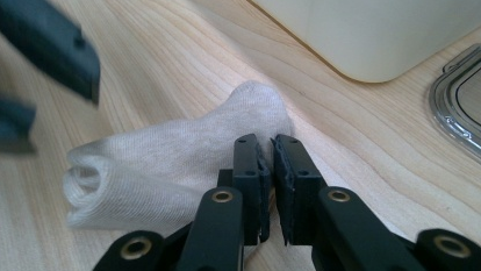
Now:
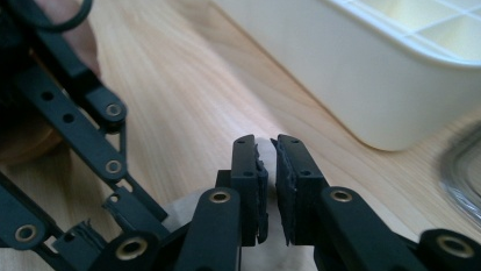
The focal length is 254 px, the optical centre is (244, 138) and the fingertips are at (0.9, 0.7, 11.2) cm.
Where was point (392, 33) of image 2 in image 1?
out of view
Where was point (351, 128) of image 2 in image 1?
[332, 62]
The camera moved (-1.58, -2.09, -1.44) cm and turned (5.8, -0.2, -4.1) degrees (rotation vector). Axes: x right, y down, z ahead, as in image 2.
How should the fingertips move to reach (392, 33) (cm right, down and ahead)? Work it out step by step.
Match in image 1: out of view, so can't triangulate
Depth by eye ≈ 11.6 cm
Right of the camera = (x − centre x) × depth ÷ focal length = (392 − 244) × 11.6 ÷ 254 = 6.8 cm
Down from the camera = (y − centre y) × depth ÷ focal length = (33 − 138) × 11.6 ÷ 254 = -4.8 cm
Offset = (right, down, depth) − fingertips = (6.8, -4.8, 11.6) − (0.9, 0.7, 11.2) = (5.9, -5.5, 0.4) cm
Between the fingers? no
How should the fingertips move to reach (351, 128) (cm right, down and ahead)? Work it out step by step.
Match in image 1: (332, 62)
Lens distortion: small
With the camera's turn undone = (332, 62) rotated by (-5.8, 0.2, 4.1) degrees = (335, 95)
Disparity in y = 95 − 128 = -33 px
Pixels from centre = 95 − 138 = -43 px
Depth = (focal length × move down − pixels from centre × move ahead) ÷ disparity = (254 × (-2.09) − (-43) × (-1.44)) ÷ (-33) = (-530.86 − 61.92) ÷ (-33) = -592.78 ÷ (-33) = 18.0 cm
Right of the camera = (x − centre x) × depth ÷ focal length = (351 − 244) × 18.0 ÷ 254 = 7.6 cm
Down from the camera = (y − centre y) × depth ÷ focal length = (128 − 138) × 18.0 ÷ 254 = -0.7 cm
Offset = (right, down, depth) − fingertips = (7.6, -0.7, 18.0) − (0.9, 0.7, 11.2) = (6.7, -1.4, 6.8) cm
Between the fingers? no
